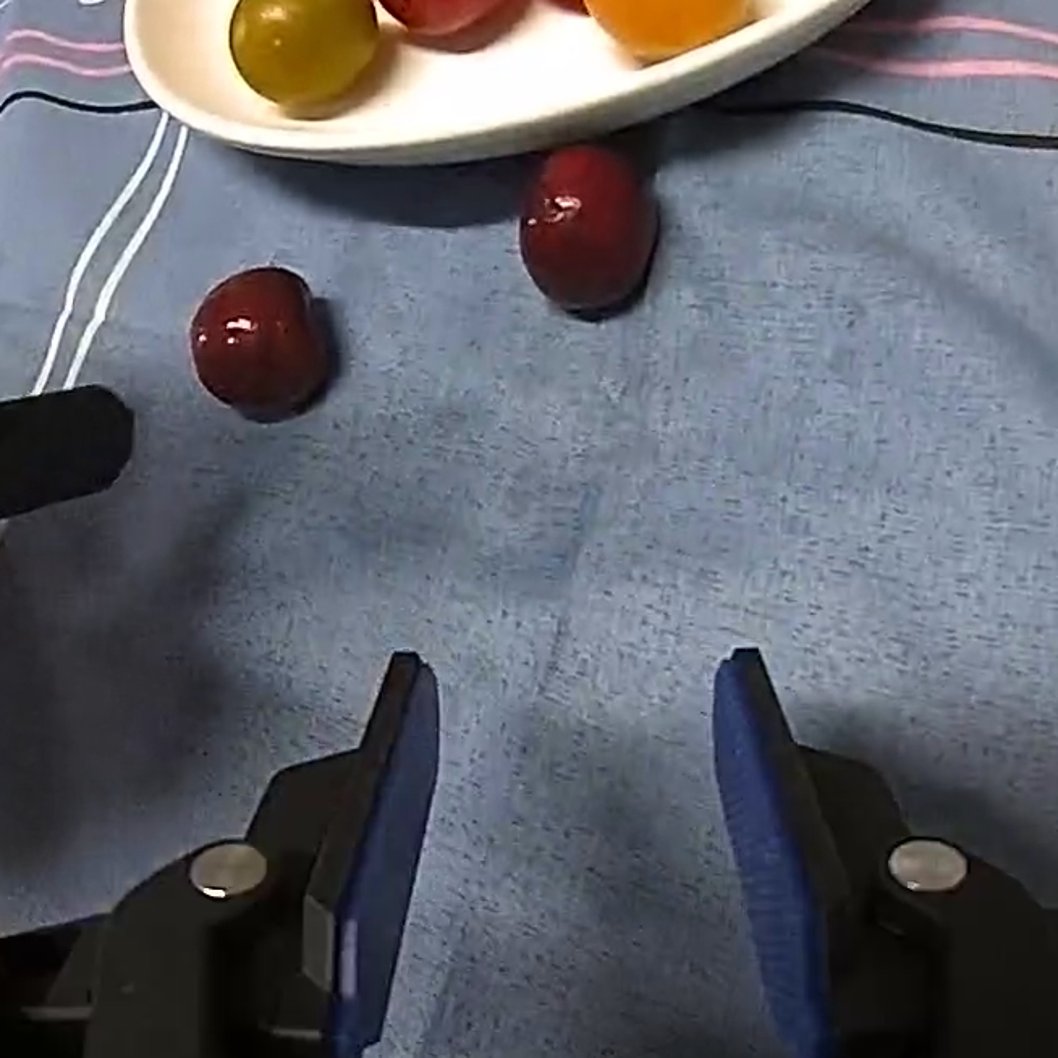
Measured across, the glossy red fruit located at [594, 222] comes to 0.026 metres.
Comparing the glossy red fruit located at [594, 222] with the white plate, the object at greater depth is the white plate.
